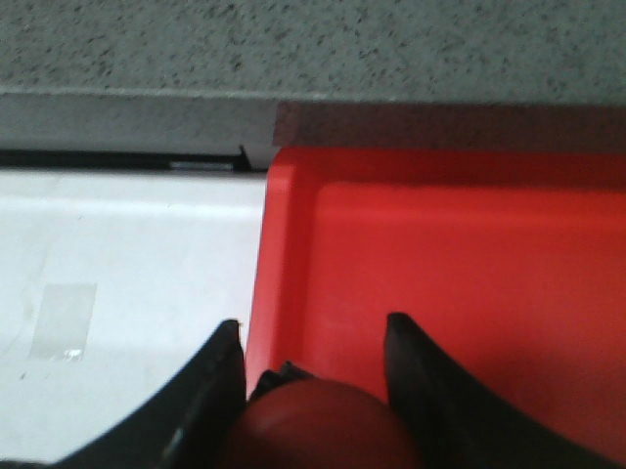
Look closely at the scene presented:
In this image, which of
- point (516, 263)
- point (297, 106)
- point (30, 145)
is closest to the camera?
point (297, 106)

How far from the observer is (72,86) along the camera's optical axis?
20.9 cm

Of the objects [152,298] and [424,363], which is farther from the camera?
[152,298]

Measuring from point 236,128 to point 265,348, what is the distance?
0.336 feet

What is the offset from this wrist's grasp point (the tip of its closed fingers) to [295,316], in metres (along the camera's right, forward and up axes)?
(-0.010, 0.129, -0.015)

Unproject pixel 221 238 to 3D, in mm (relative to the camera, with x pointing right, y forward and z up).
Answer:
(-51, 276, -9)

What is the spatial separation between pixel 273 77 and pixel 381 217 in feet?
0.351

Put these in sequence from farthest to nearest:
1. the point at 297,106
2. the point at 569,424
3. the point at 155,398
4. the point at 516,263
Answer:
the point at 516,263 → the point at 569,424 → the point at 297,106 → the point at 155,398

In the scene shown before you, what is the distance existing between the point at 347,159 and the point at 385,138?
0.041m

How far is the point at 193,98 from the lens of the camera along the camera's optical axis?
0.667ft

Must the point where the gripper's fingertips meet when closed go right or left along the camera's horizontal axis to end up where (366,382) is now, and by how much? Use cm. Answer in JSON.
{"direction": "right", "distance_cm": 2.5}

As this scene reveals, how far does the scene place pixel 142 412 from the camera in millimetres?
76

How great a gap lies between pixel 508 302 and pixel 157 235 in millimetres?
196

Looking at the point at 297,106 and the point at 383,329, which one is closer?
the point at 297,106

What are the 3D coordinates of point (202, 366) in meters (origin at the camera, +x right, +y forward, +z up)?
(-0.020, 0.090, -0.027)

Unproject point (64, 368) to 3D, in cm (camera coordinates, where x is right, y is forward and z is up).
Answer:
(-13.0, 25.7, -7.7)

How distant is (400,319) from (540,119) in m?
0.130

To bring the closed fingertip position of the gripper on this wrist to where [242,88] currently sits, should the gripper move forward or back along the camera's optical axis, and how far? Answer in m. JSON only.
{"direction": "forward", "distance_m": 0.085}

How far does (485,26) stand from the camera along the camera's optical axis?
201 millimetres

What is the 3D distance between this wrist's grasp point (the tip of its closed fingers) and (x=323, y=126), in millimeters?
126

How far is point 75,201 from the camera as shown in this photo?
293 millimetres

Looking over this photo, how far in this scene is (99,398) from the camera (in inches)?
9.86

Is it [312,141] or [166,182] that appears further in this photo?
[166,182]

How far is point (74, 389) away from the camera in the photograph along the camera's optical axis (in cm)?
25.3

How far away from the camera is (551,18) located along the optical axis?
20.0cm

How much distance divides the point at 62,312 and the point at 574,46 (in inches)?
11.07

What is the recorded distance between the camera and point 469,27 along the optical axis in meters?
0.202
